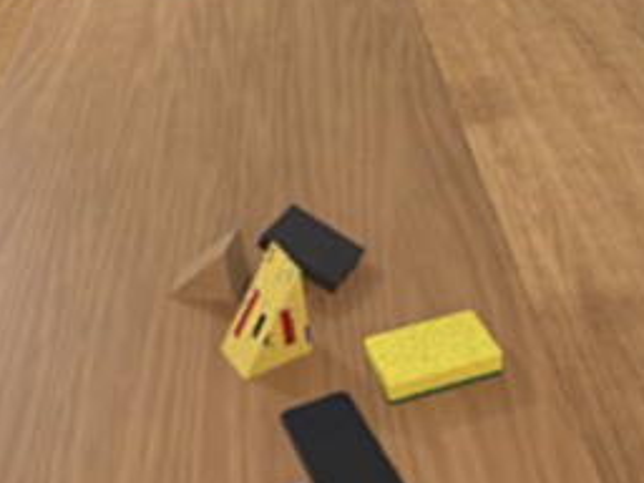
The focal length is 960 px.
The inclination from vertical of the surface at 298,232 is 64 degrees.
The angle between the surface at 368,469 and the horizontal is 0 degrees.
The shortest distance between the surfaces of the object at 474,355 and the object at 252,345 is 5.8 centimeters.
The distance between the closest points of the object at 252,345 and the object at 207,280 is 6.5 centimeters.
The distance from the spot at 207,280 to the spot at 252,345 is 12.7 centimeters.
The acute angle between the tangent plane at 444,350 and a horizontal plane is 0 degrees.
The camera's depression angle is 33 degrees.
